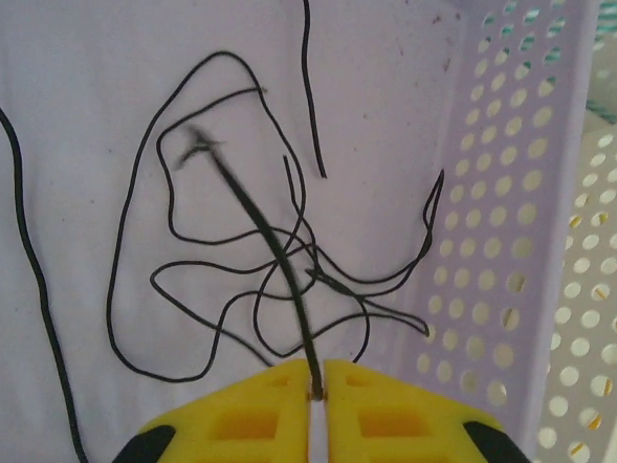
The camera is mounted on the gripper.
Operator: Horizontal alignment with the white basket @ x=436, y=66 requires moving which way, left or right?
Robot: Right
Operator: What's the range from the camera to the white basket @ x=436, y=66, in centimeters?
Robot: 23.7 centimetres
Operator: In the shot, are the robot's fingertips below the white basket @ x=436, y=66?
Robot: Yes
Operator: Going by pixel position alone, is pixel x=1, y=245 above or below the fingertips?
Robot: Above
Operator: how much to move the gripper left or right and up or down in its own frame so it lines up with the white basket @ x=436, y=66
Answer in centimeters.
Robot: 7.0 centimetres to the right, 5.1 centimetres up
